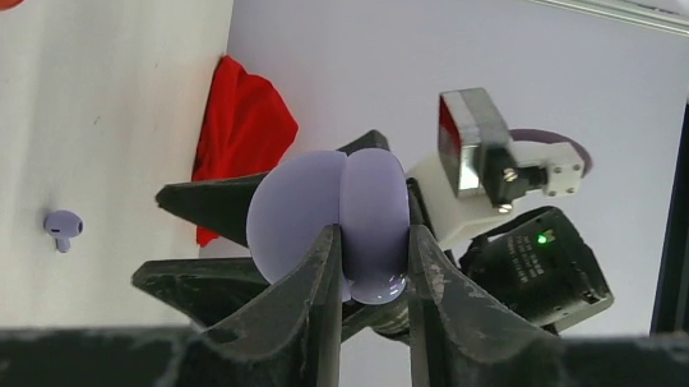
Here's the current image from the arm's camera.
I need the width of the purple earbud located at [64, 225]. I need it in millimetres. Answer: My estimate is 18 mm.
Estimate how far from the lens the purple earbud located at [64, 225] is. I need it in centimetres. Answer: The camera is 25.7 cm from the purple earbud located at [64, 225].
